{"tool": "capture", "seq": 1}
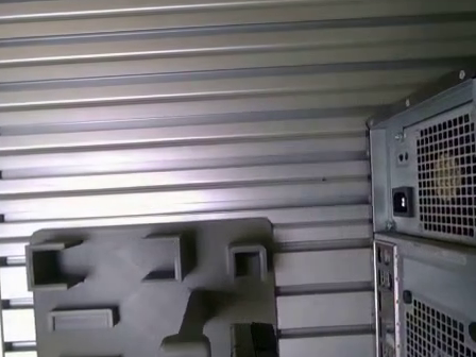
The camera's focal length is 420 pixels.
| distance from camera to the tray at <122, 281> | 36.2 cm |
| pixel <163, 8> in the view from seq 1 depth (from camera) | 38.2 cm |
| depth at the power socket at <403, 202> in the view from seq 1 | 34.0 cm |
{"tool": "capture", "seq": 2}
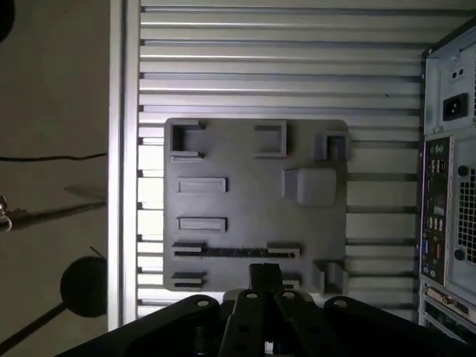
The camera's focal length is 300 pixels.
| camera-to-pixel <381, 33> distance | 35.6 cm |
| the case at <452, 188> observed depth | 29.7 cm |
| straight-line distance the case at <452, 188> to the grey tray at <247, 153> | 21.6 cm |
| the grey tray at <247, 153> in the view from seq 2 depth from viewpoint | 35.5 cm |
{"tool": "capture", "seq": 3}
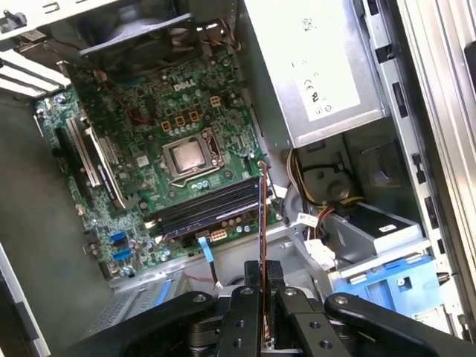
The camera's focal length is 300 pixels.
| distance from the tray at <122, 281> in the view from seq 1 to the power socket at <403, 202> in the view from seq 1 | 24.6 cm |
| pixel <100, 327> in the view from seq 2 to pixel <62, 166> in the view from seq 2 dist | 65.1 cm |
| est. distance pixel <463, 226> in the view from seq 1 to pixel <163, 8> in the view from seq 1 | 29.8 cm |
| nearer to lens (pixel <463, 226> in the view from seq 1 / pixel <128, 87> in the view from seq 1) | Pixel <463, 226> in the view from seq 1 |
